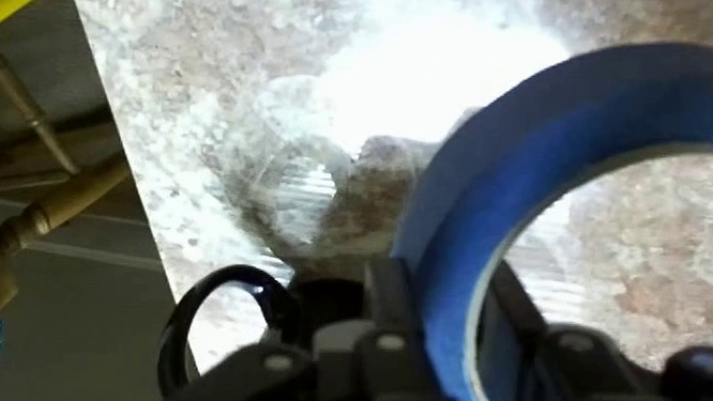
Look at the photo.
Q1. need distance point column 575, row 73 to point column 176, row 319
(A) 0.856 metres
(B) 0.201 metres
(C) 0.414 metres
(D) 0.097 metres
A1. (B) 0.201 metres

Q2. Now find how far point column 88, row 172 is from point column 509, row 68.
(A) 0.486 metres
(B) 0.719 metres
A2. (B) 0.719 metres

Q3. Roughly how far is point column 315, row 44 from point column 351, row 388 in the actual scene?
(A) 0.170 metres
(B) 0.379 metres
(C) 0.566 metres
(D) 0.254 metres
A3. (A) 0.170 metres

Q4. depth of point column 176, row 319
(A) 0.305 metres
(B) 0.518 metres
A4. (A) 0.305 metres

Q5. Tell me the distance from the camera to point column 88, row 172.
(A) 1.720 metres
(B) 0.879 metres
(C) 3.367 metres
(D) 6.591 metres
A5. (B) 0.879 metres

Q6. Is point column 509, row 68 farther from the camera than point column 483, row 284?
(A) No
(B) Yes
A6. (B) Yes

Q7. Judge whether point column 351, row 388 lies more than 0.054 metres away from the camera.
(A) Yes
(B) No
A7. (A) Yes

Q8. Say the depth of point column 575, row 73.
(A) 0.022 metres
(B) 0.081 metres
(C) 0.042 metres
(D) 0.155 metres
A8. (D) 0.155 metres

